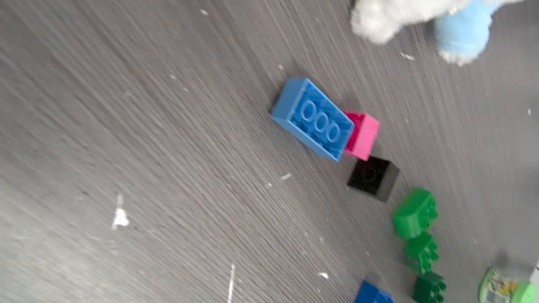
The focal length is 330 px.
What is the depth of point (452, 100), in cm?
37.7
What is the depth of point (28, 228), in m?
0.170
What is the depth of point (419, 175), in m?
0.367
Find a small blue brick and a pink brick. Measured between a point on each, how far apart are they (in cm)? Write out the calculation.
Small blue brick: pixel (310, 117), depth ≈ 23.2 cm
Pink brick: pixel (359, 147), depth ≈ 25.4 cm
Gap in the image plane ≈ 4.8 cm
Depth gap = 25.4 - 23.2 = 2.2 cm
Total distance = sqrt(gap in the image plane^2 + depth gap^2) = sqrt(4.8^2 + 2.2^2) = 5.3 cm
